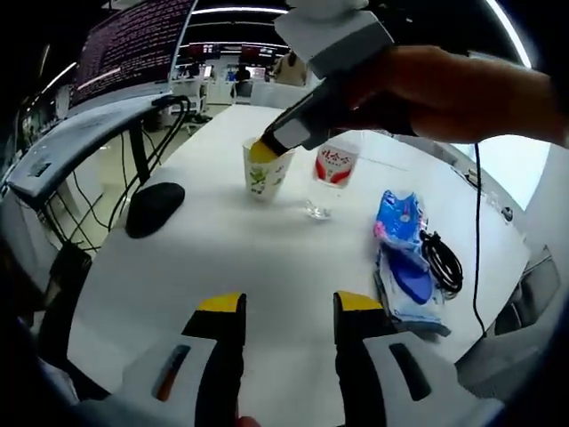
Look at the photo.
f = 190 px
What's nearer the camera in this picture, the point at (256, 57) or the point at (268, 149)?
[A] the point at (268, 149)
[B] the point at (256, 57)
A

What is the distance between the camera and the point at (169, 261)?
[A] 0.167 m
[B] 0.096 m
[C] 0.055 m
A

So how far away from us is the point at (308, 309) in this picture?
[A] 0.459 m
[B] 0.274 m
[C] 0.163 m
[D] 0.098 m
C

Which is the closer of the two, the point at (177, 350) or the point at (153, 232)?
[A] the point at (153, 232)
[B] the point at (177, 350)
B

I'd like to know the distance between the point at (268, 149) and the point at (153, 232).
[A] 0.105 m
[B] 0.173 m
B

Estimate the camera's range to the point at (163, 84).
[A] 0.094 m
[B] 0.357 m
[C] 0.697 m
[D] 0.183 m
D

